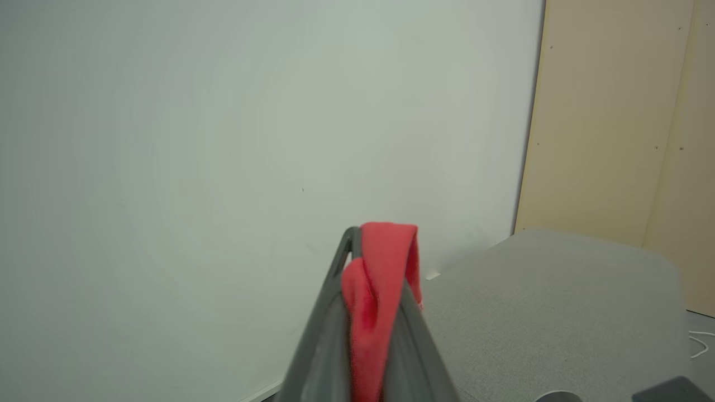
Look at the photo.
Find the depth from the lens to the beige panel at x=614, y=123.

95.5 centimetres

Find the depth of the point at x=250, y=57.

56.5 centimetres

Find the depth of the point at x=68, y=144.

41.7 centimetres

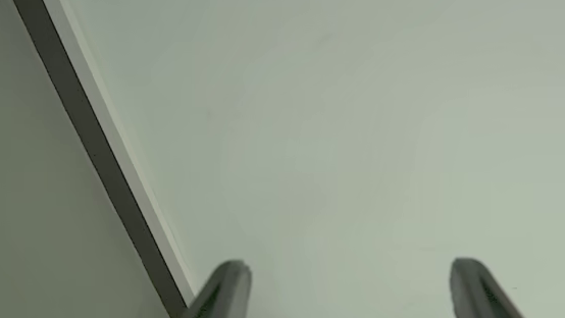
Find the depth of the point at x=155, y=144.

75.3 centimetres

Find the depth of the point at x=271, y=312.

86.1 centimetres

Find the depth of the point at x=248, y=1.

63.2 centimetres

